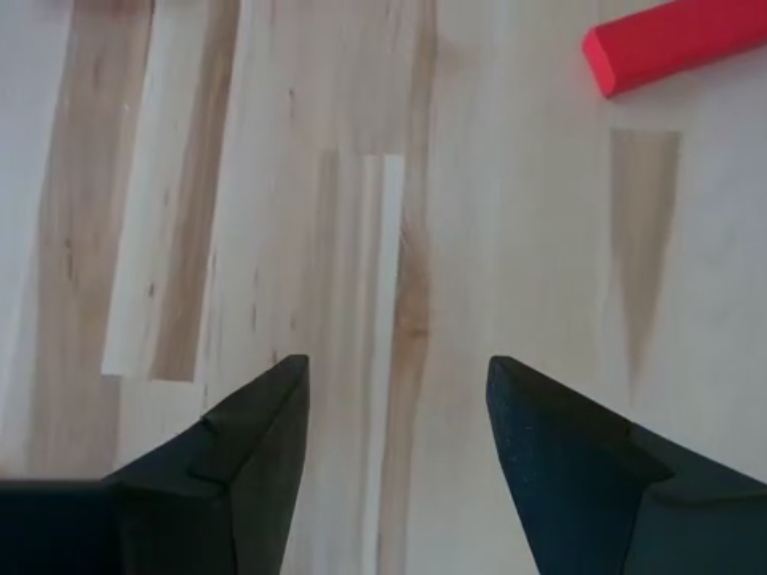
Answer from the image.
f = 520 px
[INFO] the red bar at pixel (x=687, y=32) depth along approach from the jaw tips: 15.5 centimeters
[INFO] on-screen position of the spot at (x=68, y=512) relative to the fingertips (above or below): below
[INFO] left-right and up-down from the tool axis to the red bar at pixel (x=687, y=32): 13.3 centimeters to the right; 8.6 centimeters up
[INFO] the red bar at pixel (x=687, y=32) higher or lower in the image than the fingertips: higher
